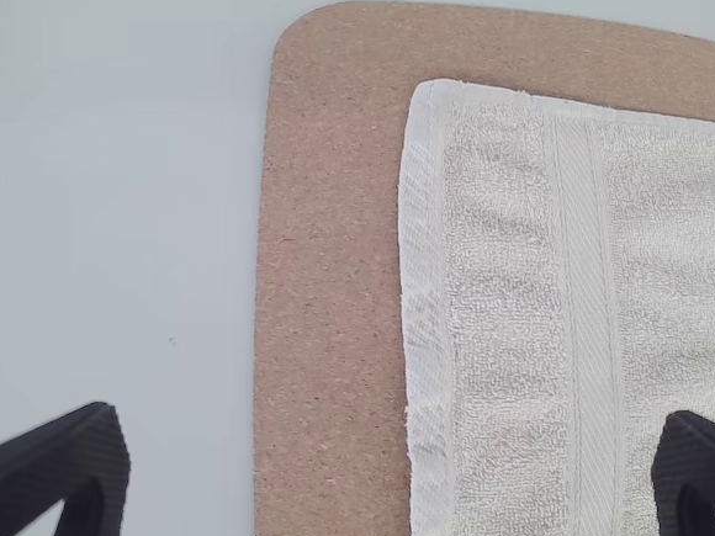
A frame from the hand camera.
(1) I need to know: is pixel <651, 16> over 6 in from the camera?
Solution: Yes
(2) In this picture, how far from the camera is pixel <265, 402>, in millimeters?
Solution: 252 mm
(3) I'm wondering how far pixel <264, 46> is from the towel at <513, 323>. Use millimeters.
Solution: 170 mm
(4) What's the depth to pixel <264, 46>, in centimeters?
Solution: 30.4 cm
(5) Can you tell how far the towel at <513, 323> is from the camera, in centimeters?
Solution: 26.1 cm
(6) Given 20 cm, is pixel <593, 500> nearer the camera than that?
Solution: No
